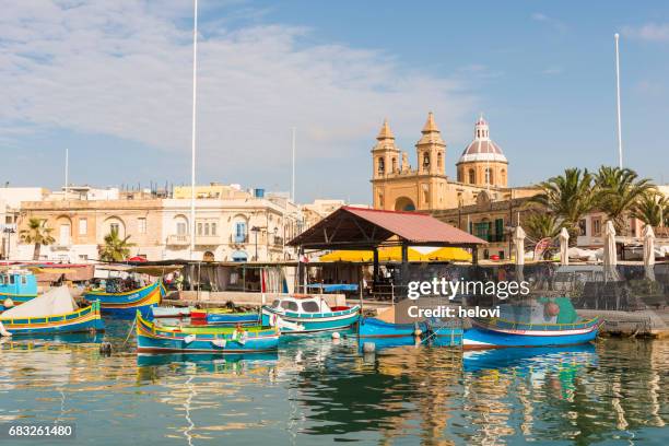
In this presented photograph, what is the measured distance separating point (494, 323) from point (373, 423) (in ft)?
46.9

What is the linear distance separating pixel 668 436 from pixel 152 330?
20203mm

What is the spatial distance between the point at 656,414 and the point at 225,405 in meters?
11.3

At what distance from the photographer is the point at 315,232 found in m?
45.8

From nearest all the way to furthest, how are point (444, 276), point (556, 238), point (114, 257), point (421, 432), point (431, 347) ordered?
point (421, 432) → point (431, 347) → point (444, 276) → point (556, 238) → point (114, 257)

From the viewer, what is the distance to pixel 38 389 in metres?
22.3

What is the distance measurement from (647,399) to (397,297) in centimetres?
2501

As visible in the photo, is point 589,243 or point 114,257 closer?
point 589,243

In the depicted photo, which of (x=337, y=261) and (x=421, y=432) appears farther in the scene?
(x=337, y=261)

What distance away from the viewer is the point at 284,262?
2093 inches

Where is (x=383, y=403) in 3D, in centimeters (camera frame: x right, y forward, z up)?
(134, 2025, -499)

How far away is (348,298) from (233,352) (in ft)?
64.6

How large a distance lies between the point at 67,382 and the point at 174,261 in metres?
32.0

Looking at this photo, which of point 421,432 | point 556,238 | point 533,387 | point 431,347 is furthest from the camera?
point 556,238

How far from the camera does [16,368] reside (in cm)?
2662

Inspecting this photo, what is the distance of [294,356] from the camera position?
30.3 meters

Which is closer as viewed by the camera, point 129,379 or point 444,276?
point 129,379

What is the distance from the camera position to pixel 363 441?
16.3 metres

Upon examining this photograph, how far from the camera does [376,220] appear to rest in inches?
1682

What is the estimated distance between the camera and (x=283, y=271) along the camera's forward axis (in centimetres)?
5584

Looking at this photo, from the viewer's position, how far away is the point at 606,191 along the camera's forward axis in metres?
52.9

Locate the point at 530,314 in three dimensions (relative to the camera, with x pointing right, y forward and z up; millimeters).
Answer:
(8479, 31703, -3944)

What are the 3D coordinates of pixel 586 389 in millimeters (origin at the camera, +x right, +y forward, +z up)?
(7625, 22203, -5045)
